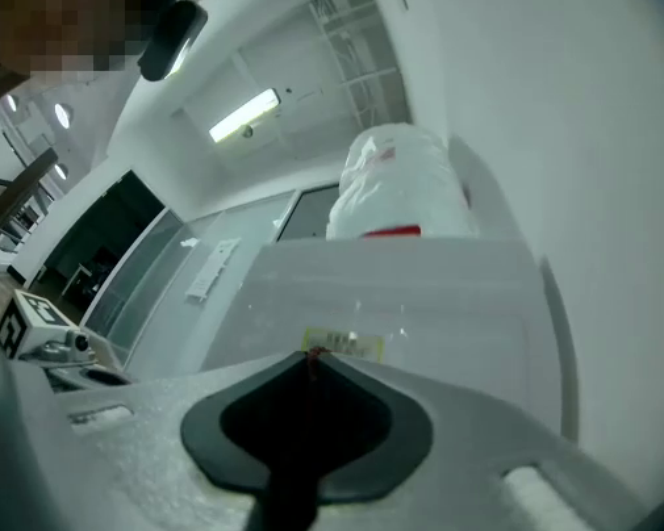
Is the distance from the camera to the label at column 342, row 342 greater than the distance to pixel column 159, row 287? no
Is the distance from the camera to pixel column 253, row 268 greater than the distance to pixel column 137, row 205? no
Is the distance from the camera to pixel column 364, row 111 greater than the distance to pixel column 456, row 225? yes
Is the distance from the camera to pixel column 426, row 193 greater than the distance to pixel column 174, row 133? no
